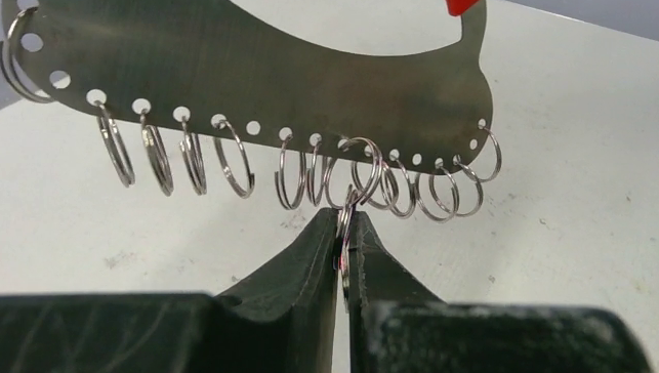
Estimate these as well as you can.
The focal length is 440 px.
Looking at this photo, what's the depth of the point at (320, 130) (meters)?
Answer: 0.145 meters
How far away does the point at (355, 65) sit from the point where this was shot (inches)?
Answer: 5.5 inches
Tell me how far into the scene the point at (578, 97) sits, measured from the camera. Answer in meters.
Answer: 0.480 meters
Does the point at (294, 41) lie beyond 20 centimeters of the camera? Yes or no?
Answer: No
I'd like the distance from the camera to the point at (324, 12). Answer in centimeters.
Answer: 63.0 centimeters
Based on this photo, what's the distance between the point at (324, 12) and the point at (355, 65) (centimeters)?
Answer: 53.4 centimeters
